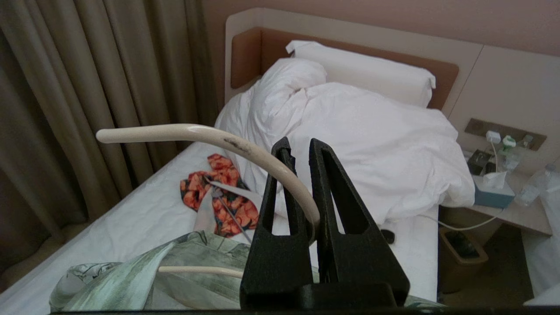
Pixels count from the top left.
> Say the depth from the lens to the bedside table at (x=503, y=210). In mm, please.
1290mm
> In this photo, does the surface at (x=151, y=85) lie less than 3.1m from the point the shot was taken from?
Yes
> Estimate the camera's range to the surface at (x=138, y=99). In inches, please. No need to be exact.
68in
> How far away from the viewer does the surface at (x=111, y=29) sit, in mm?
1522mm
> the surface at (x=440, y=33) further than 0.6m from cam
Yes
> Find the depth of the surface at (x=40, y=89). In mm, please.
1336mm
